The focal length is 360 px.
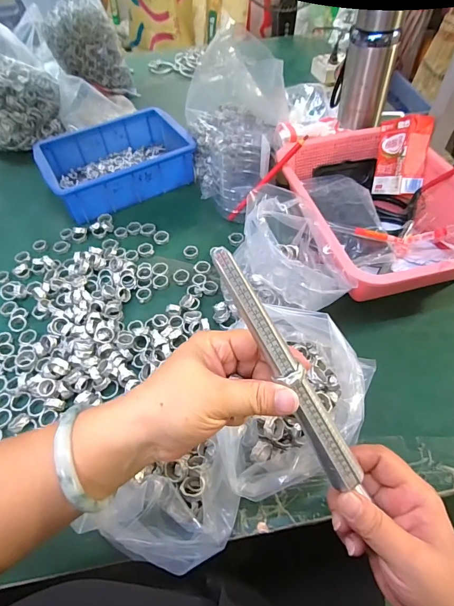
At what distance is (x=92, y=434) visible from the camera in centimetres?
21.7

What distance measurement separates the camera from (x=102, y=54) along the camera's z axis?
80.2 centimetres

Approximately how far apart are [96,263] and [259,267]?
247 mm

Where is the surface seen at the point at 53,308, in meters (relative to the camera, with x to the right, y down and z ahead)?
(-0.230, 0.007, 0.470)

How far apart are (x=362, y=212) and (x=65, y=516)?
0.487m

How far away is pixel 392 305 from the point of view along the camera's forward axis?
464 millimetres

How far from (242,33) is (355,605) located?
2404 millimetres

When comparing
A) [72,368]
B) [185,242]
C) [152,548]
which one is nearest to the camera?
[152,548]

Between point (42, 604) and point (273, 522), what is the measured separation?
0.193 metres

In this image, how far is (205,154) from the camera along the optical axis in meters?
0.597

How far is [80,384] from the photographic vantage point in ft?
1.297

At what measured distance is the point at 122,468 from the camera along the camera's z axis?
22.3 centimetres

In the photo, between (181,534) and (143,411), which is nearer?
(143,411)

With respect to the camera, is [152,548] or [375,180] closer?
[152,548]

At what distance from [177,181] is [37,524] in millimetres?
540

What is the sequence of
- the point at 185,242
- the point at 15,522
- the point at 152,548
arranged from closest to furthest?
the point at 15,522
the point at 152,548
the point at 185,242

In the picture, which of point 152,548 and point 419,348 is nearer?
point 152,548

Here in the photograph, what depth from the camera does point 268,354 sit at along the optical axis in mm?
223

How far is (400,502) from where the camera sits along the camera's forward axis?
24.2 cm

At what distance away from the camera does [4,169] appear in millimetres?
703

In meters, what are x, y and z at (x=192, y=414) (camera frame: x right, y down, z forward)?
(-0.020, 0.066, 0.209)

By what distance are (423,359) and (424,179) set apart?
0.925 ft

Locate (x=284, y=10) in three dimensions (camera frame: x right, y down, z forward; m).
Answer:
(0.183, -0.928, 1.127)
